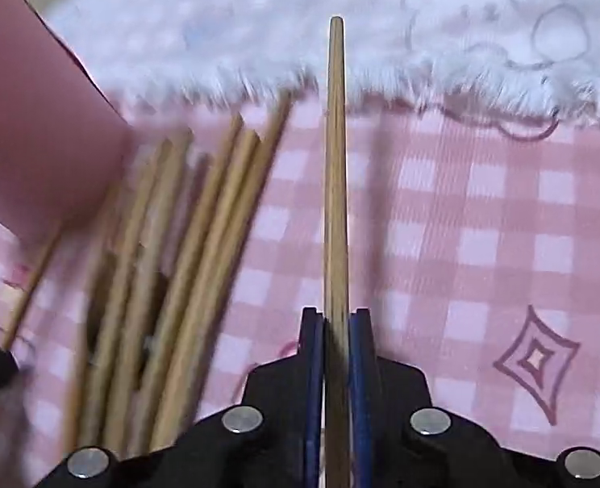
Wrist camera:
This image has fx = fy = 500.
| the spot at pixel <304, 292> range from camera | 16 cm |
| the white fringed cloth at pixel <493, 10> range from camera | 18 cm |
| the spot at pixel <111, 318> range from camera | 17 cm |
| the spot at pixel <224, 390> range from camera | 16 cm |
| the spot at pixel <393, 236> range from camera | 16 cm |
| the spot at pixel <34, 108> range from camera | 17 cm |
